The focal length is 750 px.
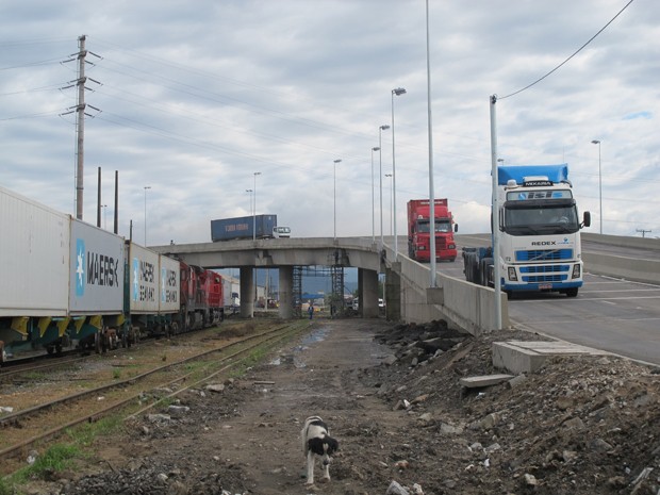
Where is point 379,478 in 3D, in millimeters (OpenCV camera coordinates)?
(482, 2250, 7316)

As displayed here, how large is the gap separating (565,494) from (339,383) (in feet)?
35.7

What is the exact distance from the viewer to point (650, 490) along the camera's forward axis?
5.61 m

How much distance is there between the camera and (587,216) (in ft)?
77.6

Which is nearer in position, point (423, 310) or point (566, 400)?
point (566, 400)

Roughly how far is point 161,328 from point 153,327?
1.23 m

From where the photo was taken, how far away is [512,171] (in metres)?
25.4

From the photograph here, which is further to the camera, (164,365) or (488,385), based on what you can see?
(164,365)

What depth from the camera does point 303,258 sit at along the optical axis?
74.8 m

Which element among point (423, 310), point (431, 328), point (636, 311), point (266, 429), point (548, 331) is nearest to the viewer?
point (266, 429)

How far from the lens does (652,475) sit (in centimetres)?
579

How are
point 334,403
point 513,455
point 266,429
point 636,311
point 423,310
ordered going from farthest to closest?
point 423,310, point 636,311, point 334,403, point 266,429, point 513,455

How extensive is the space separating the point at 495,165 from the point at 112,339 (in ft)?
47.3

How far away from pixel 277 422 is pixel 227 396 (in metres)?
3.26

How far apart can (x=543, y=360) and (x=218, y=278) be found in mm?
48215

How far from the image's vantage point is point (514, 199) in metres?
24.4

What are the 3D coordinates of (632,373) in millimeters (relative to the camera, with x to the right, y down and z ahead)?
(3812, 1581, 9453)

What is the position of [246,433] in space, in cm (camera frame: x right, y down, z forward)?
(-112, 249, 1005)

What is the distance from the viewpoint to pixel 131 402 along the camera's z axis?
12703 millimetres

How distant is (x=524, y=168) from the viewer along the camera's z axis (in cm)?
2539

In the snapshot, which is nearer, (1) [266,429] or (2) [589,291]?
(1) [266,429]

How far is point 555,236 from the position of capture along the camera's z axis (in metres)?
24.4

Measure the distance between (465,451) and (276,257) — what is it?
68.4 m
